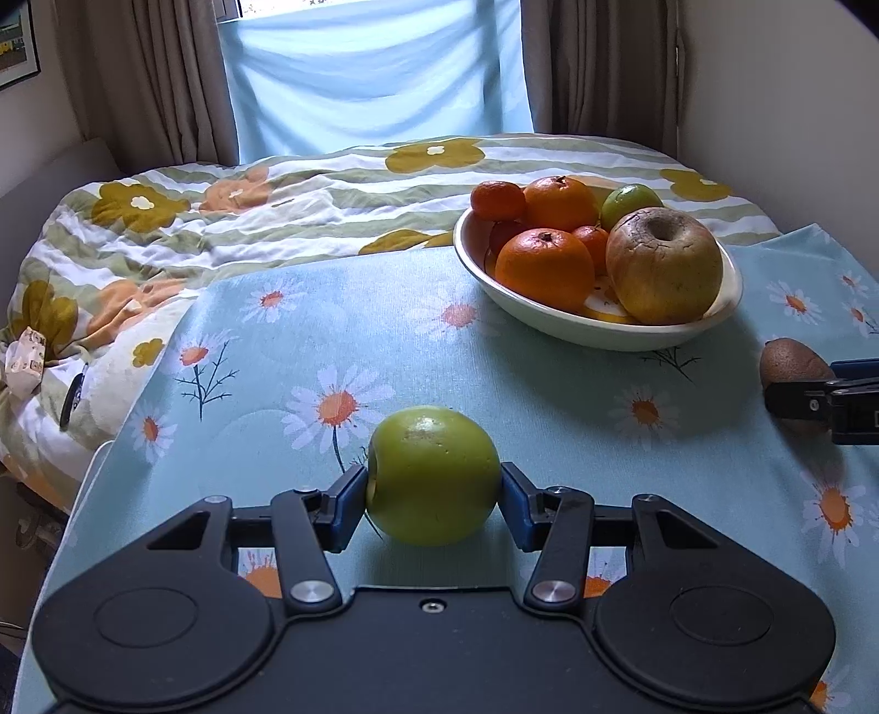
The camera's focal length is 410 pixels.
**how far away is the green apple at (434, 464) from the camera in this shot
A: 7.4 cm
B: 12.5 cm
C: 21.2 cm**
B

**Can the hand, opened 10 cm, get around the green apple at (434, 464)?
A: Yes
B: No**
A

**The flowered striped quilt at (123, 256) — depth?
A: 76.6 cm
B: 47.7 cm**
A

